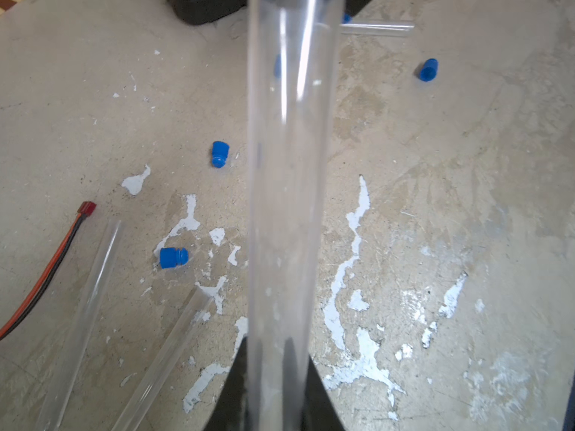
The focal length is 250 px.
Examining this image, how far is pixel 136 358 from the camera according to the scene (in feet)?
0.616

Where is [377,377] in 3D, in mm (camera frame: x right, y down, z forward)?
(65, 111, 193)

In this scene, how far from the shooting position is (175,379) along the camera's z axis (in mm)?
184

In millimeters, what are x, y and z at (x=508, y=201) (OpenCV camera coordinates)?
(201, -12, 244)

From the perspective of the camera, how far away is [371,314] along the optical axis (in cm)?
20.6

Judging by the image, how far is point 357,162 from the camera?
0.823ft

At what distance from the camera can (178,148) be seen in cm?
24.8

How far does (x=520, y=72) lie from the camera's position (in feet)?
0.975

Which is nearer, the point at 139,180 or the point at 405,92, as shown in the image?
the point at 139,180

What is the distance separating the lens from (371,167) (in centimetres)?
24.9

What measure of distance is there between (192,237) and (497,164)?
29.6cm

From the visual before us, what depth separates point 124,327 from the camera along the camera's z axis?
194 millimetres

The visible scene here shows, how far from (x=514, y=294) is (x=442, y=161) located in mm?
120

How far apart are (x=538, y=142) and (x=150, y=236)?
384 mm

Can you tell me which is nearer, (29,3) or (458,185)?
(458,185)

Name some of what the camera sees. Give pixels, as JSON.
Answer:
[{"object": "clear test tube", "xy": [287, 182]}, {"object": "red-black wire", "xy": [30, 300]}]

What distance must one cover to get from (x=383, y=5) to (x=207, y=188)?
317 millimetres
